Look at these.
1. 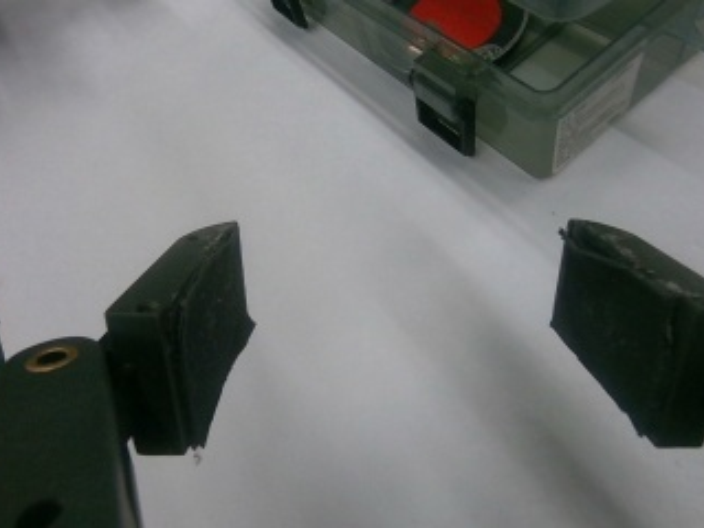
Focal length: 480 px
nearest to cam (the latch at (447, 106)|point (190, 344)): point (190, 344)
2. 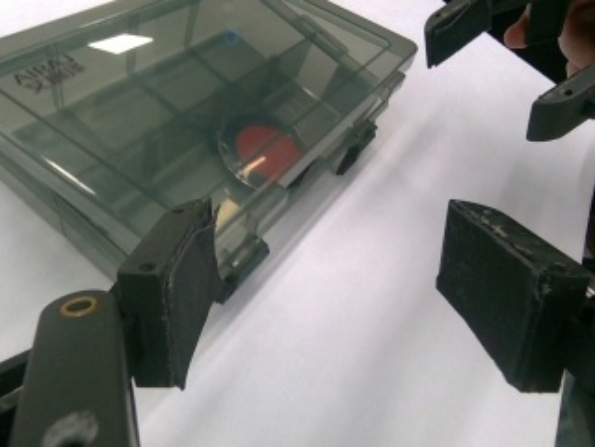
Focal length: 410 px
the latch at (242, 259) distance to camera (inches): 6.7
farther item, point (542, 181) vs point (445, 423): point (542, 181)
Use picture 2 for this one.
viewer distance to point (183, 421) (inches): 6.4
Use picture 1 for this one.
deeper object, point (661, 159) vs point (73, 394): point (661, 159)
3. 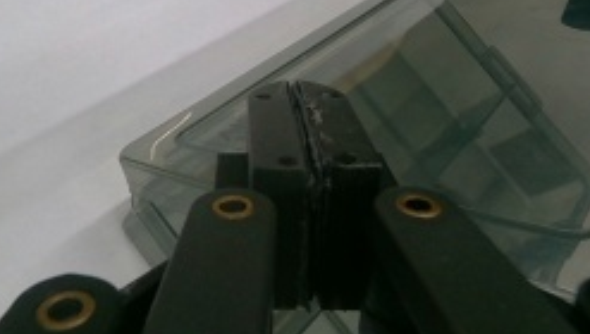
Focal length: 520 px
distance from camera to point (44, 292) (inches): 2.3
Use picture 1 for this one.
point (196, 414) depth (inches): 3.0
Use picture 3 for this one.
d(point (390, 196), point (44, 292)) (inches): 1.9
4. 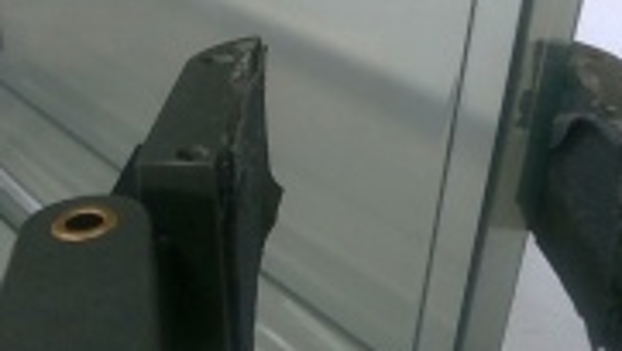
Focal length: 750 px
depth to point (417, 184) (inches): 4.2
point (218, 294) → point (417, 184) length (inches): 1.5
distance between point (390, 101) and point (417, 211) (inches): 0.6
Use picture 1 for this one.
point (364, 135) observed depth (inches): 7.5
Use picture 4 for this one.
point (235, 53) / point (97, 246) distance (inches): 1.5
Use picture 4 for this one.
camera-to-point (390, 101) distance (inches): 4.3
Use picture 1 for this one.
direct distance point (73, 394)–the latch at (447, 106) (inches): 5.2
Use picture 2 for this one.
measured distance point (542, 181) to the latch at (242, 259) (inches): 11.7
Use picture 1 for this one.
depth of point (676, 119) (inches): 6.1
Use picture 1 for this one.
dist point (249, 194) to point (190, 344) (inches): 5.1
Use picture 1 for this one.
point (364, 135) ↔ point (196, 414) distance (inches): 5.5
